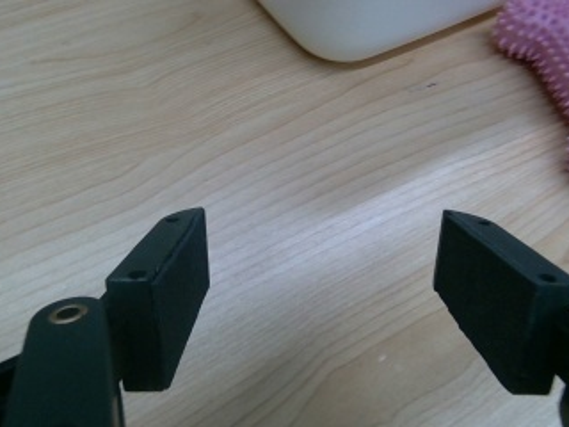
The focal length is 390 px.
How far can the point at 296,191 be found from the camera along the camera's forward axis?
0.568 ft

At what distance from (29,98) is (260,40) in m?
0.127

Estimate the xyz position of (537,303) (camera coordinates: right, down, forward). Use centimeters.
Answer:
(4.5, 1.6, 6.8)

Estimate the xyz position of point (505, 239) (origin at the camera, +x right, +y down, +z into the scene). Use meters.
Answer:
(0.049, 0.006, 0.084)

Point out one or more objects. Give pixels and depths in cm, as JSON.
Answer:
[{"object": "white bin", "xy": [372, 27], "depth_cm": 18.9}]

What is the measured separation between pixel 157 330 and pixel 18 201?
13.7cm

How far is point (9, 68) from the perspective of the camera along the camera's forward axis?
0.209 meters

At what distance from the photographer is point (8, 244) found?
15.9 cm

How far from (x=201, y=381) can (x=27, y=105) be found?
164mm

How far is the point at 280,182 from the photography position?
176mm

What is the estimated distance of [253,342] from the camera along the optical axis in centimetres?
14.1

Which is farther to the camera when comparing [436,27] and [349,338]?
[436,27]

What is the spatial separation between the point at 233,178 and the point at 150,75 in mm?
82

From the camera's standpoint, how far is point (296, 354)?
0.139 m

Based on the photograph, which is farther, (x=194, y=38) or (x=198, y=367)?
(x=194, y=38)

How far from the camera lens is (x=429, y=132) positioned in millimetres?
191

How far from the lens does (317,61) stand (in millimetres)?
214

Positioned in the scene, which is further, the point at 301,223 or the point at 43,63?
the point at 43,63
